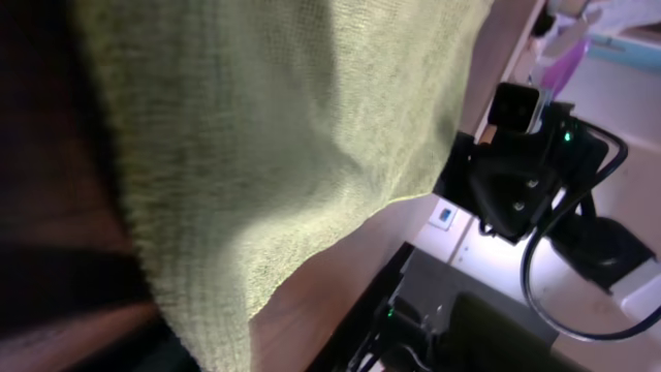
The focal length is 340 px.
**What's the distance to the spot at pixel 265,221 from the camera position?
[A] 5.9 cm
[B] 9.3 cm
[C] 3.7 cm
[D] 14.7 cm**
B

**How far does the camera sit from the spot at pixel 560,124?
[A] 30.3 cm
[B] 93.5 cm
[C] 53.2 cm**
A

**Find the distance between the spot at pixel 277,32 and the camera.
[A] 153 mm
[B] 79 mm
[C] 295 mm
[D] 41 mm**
B

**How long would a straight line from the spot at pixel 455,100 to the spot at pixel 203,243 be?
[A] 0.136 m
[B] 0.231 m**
B

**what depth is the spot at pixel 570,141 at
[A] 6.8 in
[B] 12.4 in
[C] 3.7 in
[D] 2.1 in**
B

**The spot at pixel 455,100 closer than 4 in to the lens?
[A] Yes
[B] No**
B

